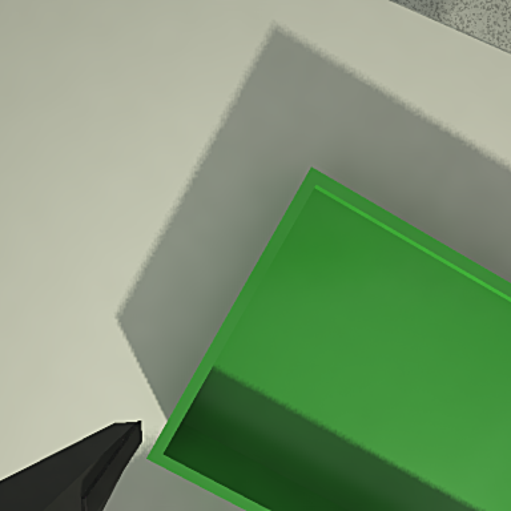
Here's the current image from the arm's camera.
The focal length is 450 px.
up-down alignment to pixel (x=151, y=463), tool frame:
Down 10.4 cm
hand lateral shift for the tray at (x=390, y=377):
Right 4.4 cm
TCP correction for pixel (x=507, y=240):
Right 11.4 cm / up 3.5 cm
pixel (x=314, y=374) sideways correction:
Left 0.2 cm
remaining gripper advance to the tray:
14.9 cm
